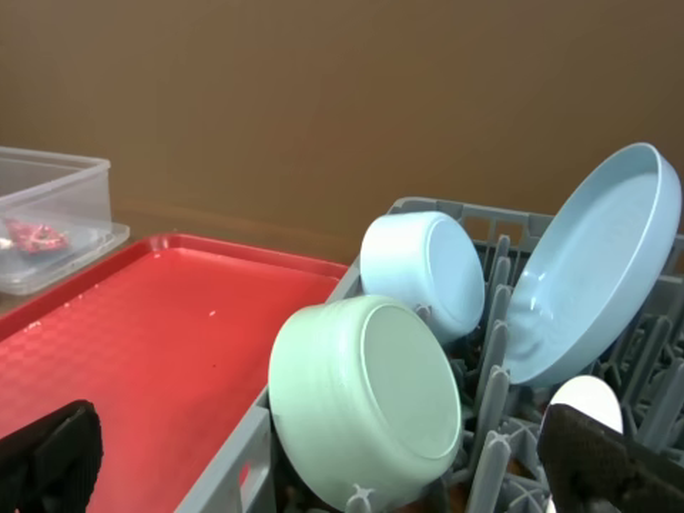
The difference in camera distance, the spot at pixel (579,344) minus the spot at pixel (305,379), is 4.4 cm.
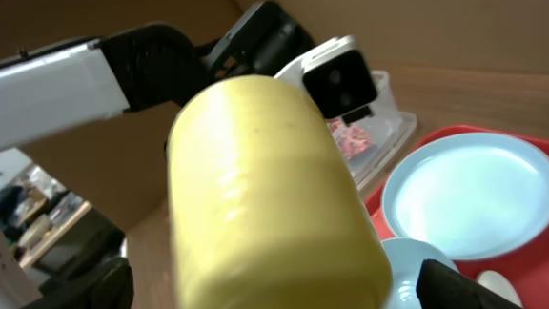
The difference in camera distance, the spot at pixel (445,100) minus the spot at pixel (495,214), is 17.7 cm.
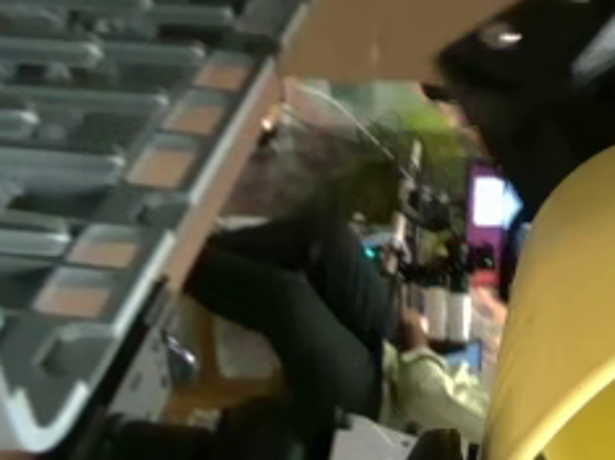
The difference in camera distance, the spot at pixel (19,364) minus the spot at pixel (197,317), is -34.1 cm.
